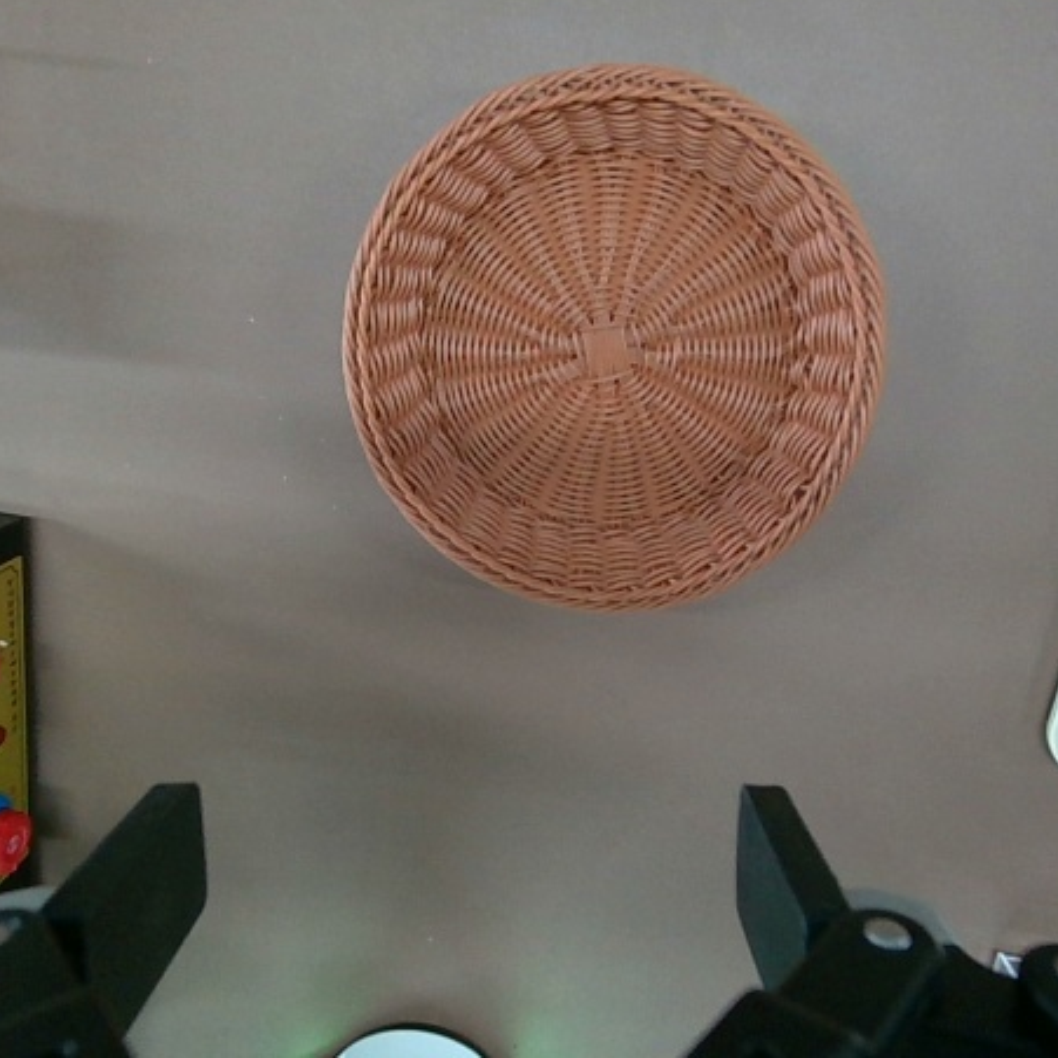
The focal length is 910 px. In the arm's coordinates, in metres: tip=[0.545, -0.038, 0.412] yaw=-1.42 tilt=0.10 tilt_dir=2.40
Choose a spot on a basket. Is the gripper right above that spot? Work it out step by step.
Basket: at (615, 336)
Where the gripper would land: (573, 443)
Offset right in the picture ~ 0.025 m
Offset up in the picture ~ 0.064 m
Picture right, in the arm's axes = (cos(yaw), sin(yaw)) = (cos(-1.42), sin(-1.42)) = (0.150, -0.989)
Picture up, in the arm's axes = (-sin(yaw), cos(yaw)) = (0.989, 0.150)
Move = offset right * picture right + offset up * picture up = 0.025 * (0.150, -0.989) + 0.064 * (0.989, 0.150) = (0.067, -0.015) m
Target = tip + move = (0.545, -0.038) + (0.067, -0.015) = (0.612, -0.053) m
Length of the move = sqrt(0.067**2 + (-0.015)**2) = 0.069 m
Lined up (within 0.02 m)? 0.069 >= 0.02, so no
